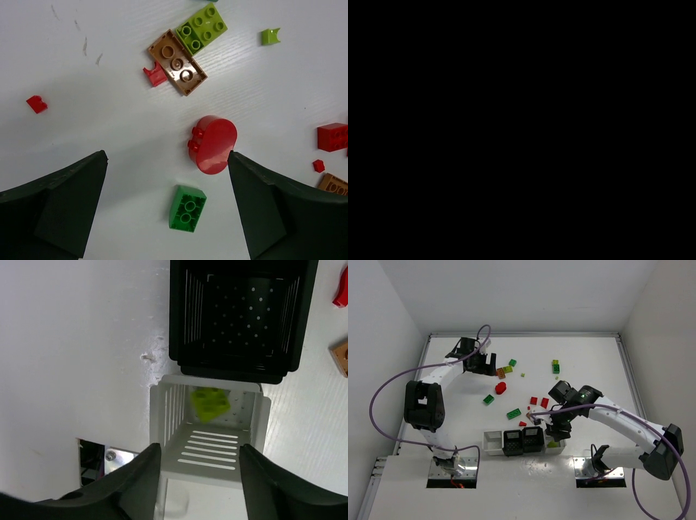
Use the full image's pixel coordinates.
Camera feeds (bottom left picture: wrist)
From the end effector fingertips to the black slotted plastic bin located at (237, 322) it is 156 millimetres.
